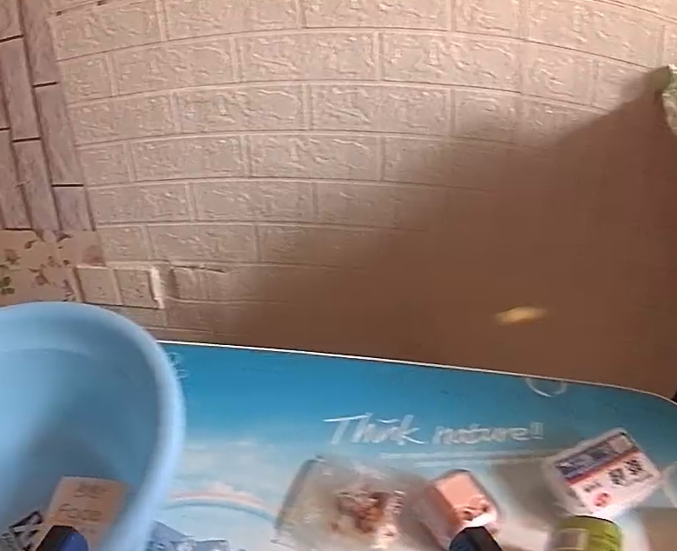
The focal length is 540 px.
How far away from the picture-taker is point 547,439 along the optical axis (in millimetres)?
346

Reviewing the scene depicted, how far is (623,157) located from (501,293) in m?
0.302

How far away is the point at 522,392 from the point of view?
0.388m

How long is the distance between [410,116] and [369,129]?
0.062 m

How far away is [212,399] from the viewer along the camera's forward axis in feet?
1.228

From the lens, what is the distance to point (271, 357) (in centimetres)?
41.8

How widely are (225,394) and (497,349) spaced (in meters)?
0.638

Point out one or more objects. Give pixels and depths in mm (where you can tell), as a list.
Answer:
- light blue basin (136, 482)
- small pink box (454, 507): 266 mm

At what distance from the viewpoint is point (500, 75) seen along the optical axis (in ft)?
2.209

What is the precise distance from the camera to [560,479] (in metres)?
0.287

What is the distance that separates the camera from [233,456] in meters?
0.326

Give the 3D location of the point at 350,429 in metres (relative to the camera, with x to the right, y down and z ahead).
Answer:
(0.009, 0.104, 0.351)

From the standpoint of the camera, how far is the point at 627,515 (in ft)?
0.940

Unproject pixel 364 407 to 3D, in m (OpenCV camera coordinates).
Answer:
(0.019, 0.093, 0.371)

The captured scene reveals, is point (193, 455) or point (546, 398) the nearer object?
point (193, 455)

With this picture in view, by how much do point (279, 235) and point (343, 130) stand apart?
20.6 cm

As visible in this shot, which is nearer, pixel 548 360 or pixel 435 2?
pixel 435 2

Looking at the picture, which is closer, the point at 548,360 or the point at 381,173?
the point at 381,173
